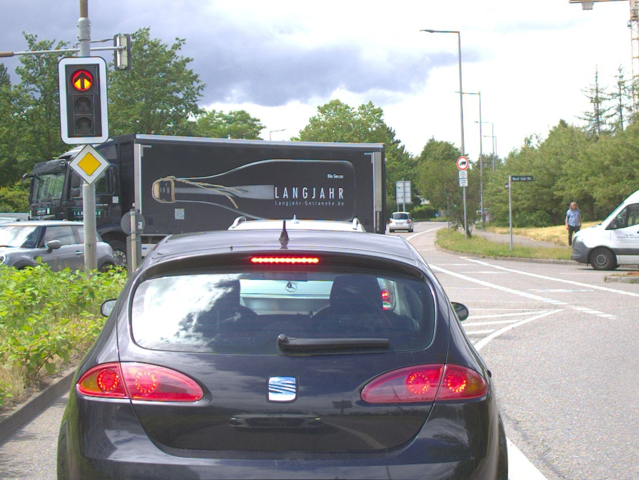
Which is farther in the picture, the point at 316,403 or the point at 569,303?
the point at 569,303

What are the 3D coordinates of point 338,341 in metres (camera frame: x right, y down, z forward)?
(0.08, 0.41, 5.65)

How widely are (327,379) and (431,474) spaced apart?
50 cm

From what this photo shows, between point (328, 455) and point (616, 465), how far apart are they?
4.32 meters

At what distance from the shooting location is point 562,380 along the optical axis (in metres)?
13.1

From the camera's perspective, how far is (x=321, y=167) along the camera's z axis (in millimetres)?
35808

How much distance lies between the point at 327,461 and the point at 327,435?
9 centimetres

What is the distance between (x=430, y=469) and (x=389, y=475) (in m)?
0.15

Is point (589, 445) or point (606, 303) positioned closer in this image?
point (589, 445)

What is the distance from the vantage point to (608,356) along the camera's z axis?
1544cm

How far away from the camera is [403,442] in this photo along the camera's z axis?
4.88 m

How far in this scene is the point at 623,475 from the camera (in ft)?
27.2

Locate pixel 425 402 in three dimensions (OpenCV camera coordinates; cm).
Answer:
(38, 58, 491)

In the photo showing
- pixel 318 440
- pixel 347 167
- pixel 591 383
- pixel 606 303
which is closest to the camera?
pixel 318 440

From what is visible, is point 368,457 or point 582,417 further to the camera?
point 582,417

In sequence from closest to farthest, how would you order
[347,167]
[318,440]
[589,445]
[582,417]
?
[318,440], [589,445], [582,417], [347,167]

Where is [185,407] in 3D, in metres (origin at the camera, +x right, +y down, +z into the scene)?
(-0.48, 0.59, 4.90)

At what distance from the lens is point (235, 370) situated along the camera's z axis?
4966 millimetres

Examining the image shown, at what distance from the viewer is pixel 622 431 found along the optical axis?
988 centimetres

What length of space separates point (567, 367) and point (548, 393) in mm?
2412

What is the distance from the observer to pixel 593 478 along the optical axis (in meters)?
8.16

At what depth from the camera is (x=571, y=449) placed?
9165 millimetres

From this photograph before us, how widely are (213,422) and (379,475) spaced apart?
2.00ft
